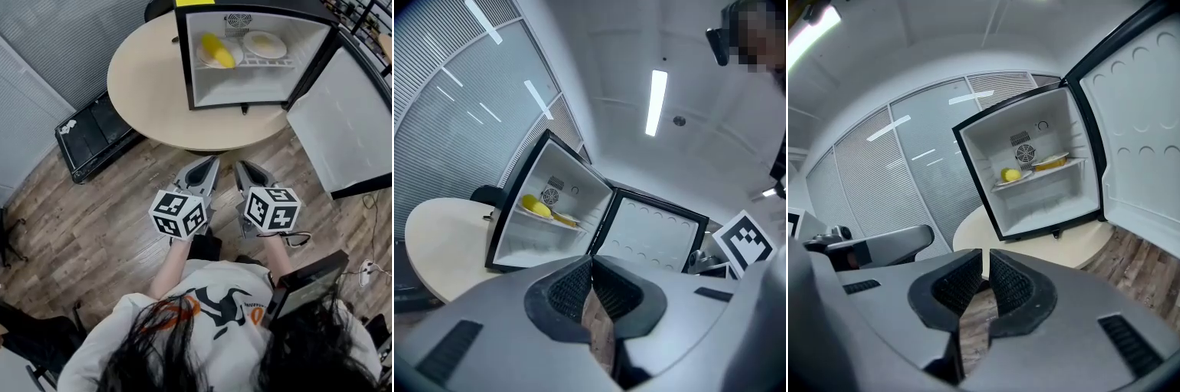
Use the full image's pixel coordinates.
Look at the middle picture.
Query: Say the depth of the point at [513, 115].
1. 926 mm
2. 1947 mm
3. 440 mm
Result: 1. 926 mm
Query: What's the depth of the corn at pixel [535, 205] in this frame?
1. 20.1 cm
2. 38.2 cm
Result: 2. 38.2 cm
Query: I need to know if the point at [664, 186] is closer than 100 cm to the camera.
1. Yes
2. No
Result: 2. No
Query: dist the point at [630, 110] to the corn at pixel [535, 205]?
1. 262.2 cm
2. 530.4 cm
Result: 1. 262.2 cm
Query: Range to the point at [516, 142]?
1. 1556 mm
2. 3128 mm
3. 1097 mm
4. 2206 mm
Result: 3. 1097 mm
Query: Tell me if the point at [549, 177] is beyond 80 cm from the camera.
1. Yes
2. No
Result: 2. No
